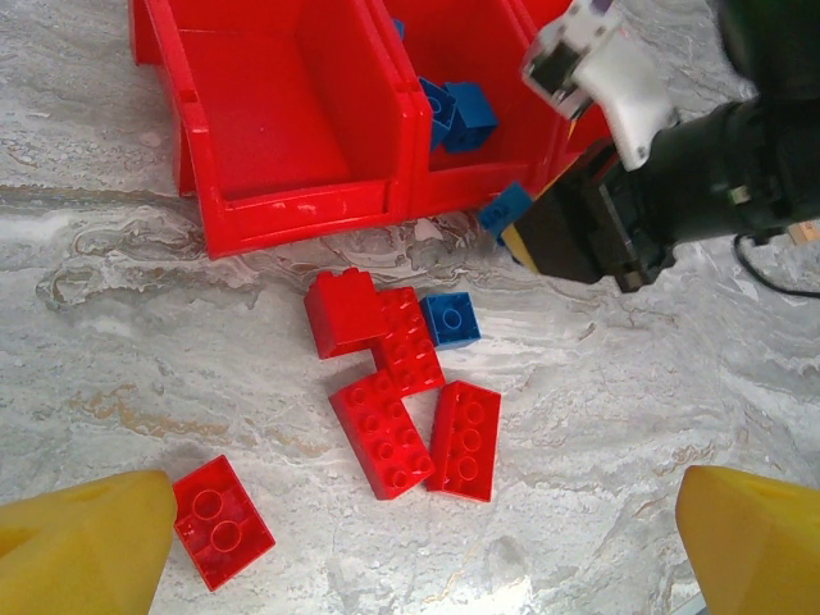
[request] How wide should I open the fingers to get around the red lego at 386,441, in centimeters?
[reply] 3.5 centimeters
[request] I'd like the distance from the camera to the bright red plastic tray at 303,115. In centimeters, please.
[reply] 33.9 centimeters
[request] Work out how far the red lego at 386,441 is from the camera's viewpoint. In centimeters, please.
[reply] 27.1 centimeters
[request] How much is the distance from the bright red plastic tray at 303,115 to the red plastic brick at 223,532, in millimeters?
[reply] 259 millimeters
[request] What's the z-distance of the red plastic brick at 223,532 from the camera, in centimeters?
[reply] 22.2 centimeters
